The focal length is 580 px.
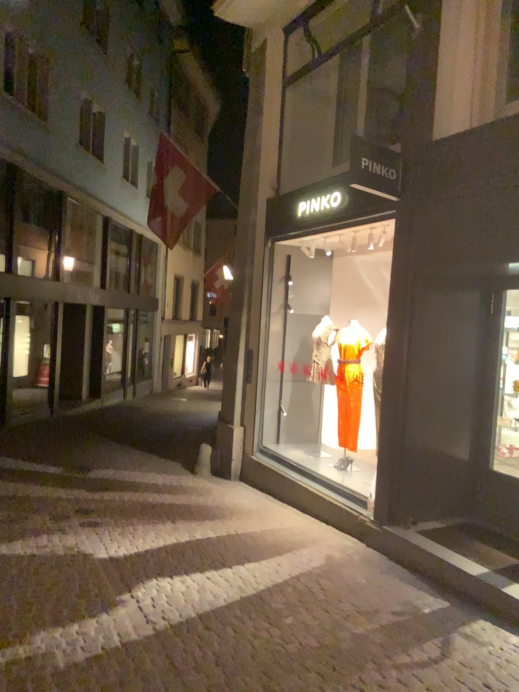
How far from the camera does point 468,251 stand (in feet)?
14.6

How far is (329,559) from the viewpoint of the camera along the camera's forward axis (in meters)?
4.77

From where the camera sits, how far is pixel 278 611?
385cm

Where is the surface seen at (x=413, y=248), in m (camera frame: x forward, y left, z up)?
(4.97, -1.33, 0.77)

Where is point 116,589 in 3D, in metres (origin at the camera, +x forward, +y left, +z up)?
(4.13, 1.02, -1.80)

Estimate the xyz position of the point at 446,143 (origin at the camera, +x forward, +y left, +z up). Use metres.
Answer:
(4.67, -1.52, 1.58)

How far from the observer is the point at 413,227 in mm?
4961

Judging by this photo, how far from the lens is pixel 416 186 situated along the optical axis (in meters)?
4.94

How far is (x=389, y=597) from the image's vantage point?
4094 mm

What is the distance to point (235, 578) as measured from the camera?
4363mm

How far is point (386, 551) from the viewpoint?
16.2ft

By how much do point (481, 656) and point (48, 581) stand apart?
9.71ft

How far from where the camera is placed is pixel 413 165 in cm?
498

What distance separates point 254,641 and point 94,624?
101cm
